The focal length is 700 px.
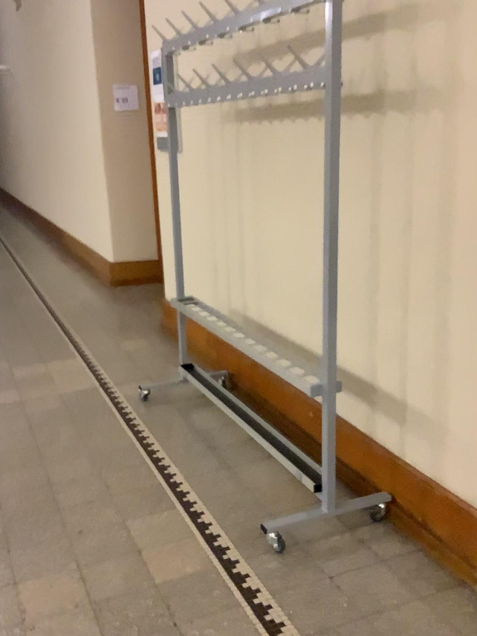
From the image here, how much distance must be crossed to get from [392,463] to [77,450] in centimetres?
138

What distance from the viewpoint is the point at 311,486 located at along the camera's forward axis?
2.58 meters

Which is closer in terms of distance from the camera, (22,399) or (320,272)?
(320,272)

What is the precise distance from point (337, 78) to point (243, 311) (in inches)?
65.7

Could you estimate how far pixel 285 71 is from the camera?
2346mm

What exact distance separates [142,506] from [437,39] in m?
1.86

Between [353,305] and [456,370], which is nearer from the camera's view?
[456,370]

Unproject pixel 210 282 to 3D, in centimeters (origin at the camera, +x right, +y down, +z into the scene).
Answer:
(-16, -21, 405)

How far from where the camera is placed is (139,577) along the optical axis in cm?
217

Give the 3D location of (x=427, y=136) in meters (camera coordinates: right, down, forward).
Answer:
(0.56, -0.54, 2.08)

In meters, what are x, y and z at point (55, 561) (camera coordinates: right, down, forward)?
(-0.60, 0.79, 2.26)

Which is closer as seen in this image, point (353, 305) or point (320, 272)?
point (320, 272)

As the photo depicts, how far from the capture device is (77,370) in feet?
13.2

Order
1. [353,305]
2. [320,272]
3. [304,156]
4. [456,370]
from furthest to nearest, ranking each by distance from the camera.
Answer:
[304,156], [353,305], [320,272], [456,370]

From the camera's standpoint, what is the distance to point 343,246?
2.58 m

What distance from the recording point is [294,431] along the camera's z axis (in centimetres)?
307

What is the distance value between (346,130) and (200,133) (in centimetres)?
158

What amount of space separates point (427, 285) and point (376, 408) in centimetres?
58

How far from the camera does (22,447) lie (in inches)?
122

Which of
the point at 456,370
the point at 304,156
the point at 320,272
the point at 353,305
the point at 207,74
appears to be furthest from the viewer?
the point at 207,74

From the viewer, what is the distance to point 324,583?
2.12 metres

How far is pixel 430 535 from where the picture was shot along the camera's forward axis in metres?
2.27

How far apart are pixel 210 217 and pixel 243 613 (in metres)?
2.37
